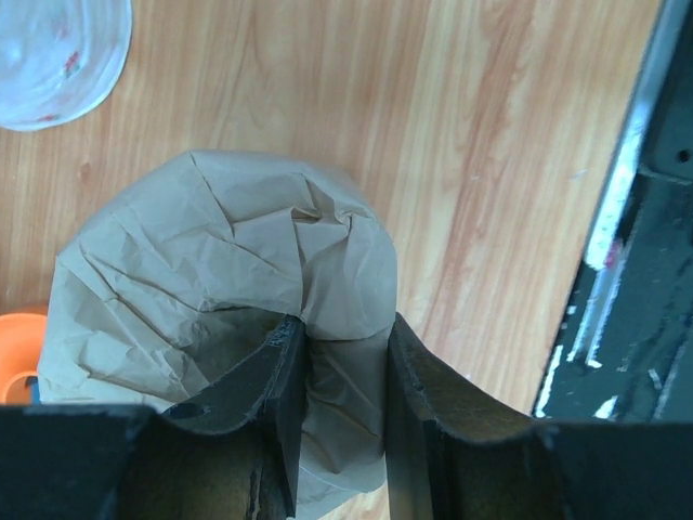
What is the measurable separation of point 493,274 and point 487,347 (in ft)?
0.13

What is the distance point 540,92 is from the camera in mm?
226

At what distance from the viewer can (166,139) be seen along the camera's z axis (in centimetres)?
23.9

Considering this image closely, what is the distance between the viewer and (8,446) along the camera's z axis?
33 millimetres

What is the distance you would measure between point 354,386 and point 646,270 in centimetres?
19.6

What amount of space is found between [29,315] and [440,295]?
0.20m

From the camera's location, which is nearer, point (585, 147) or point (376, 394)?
point (376, 394)

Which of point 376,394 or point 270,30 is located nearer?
point 376,394

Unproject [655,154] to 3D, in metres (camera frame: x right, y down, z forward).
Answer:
(0.150, -0.051, 0.223)

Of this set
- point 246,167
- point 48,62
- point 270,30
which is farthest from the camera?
point 270,30

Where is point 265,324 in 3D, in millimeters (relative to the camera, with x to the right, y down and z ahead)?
(-22, 17, 126)

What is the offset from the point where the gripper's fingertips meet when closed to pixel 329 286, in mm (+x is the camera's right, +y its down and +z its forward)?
(-4, -12, -32)

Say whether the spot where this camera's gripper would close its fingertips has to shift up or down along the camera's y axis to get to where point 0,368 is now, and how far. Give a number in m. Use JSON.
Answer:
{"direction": "down", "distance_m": 0.037}

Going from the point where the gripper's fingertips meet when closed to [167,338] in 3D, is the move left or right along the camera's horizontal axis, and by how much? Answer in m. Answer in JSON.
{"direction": "left", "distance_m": 0.047}

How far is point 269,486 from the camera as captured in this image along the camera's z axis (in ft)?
0.20

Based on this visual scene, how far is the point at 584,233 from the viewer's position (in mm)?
237

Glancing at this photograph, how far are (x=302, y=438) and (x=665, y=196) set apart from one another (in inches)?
8.65

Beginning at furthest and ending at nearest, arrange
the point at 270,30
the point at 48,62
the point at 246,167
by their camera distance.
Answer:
the point at 270,30 → the point at 48,62 → the point at 246,167

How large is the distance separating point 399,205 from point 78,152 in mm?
168

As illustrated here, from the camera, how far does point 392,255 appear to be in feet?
0.39

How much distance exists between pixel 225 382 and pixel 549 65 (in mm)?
216

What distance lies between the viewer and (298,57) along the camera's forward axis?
0.23 meters

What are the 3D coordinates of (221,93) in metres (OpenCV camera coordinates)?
(-0.062, -0.083, 0.233)

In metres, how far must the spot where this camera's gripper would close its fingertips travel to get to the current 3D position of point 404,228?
0.10

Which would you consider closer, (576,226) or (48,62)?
(48,62)

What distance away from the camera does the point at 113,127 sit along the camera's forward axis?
0.784 feet

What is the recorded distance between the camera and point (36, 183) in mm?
246
